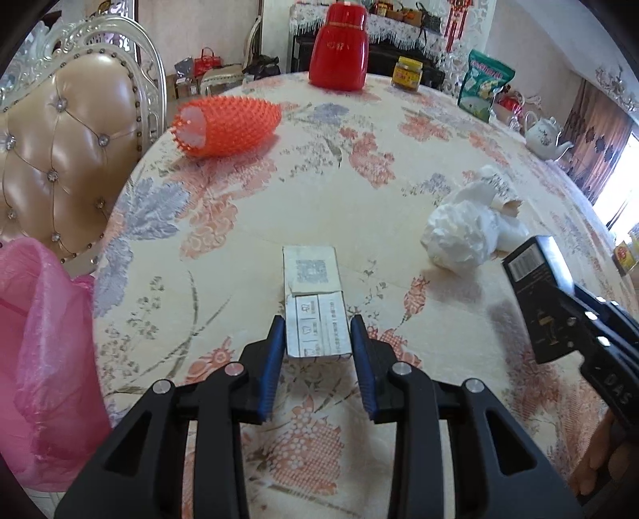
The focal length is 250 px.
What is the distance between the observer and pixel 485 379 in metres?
0.131

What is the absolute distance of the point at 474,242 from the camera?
0.152m

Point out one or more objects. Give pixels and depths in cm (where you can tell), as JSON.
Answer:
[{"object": "tan padded chair", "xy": [68, 160]}, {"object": "pink trash bag", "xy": [44, 359]}, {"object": "small white box", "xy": [316, 304], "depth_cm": 12.2}, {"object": "tablecloth", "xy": [360, 168], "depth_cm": 25.9}, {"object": "orange spiky net sleeve", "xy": [228, 124]}, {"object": "red flask", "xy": [340, 52], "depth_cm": 39.2}]

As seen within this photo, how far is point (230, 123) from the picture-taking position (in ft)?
0.665

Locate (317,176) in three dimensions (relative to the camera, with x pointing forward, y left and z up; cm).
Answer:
(23.9, 0.1, 8.7)

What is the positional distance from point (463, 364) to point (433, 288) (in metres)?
0.062

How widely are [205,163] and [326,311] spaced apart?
22.4 cm

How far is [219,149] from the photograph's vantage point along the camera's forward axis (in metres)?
0.222

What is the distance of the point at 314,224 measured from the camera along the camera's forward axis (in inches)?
7.79

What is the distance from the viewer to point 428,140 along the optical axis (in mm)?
351

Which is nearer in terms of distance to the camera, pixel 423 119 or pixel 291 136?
pixel 291 136

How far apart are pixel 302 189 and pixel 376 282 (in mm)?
112

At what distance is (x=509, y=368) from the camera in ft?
0.441

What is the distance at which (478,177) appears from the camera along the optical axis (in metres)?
0.229

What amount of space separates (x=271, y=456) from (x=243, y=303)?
9.5 cm

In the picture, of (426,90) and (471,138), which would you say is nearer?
(471,138)

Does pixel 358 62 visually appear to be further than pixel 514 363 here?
Yes

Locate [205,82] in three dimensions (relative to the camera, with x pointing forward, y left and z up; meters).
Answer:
(1.827, 1.149, 1.839)
